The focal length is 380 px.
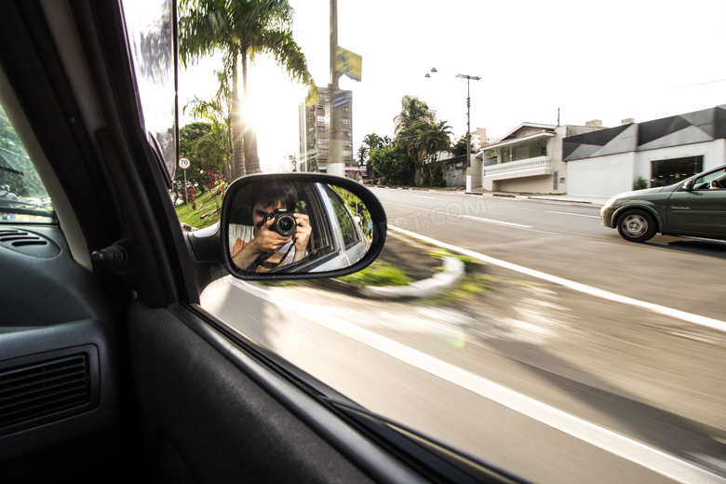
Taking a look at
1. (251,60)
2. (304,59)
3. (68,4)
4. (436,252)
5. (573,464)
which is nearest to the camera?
(68,4)

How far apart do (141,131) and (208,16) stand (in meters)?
1.59

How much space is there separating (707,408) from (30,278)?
9.18 feet

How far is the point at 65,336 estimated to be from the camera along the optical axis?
44.3 inches

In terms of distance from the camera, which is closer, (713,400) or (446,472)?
(446,472)

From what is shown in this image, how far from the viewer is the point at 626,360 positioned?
93.5 inches

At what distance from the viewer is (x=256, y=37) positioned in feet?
11.5

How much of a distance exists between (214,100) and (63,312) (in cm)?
138

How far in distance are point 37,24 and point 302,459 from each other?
117cm

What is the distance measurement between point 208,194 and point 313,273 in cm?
75

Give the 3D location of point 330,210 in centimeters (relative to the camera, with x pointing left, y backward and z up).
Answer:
(14, -171, 14)

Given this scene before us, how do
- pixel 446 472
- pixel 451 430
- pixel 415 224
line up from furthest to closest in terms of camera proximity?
pixel 415 224 → pixel 451 430 → pixel 446 472

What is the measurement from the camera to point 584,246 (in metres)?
6.42

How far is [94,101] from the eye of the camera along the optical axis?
108 cm

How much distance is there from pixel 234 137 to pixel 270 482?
87.6 inches

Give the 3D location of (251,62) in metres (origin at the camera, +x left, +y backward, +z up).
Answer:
(0.82, -2.82, 1.33)

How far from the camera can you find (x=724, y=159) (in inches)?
198

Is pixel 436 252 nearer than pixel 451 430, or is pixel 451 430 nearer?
pixel 451 430

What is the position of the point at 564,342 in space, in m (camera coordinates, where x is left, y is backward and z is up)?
(-1.46, -2.75, -0.73)

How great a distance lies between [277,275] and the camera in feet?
4.61

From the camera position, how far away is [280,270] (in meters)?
1.41

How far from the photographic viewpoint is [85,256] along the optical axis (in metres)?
1.30

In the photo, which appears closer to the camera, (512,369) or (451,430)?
(451,430)
